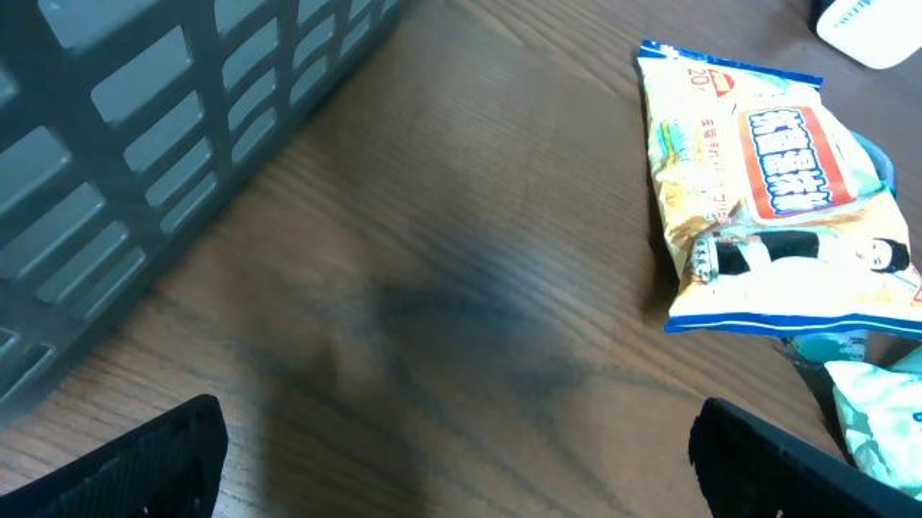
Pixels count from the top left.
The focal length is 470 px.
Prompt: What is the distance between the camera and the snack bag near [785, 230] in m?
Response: 0.221

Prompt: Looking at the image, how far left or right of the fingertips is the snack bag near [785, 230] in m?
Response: 0.154 to the right

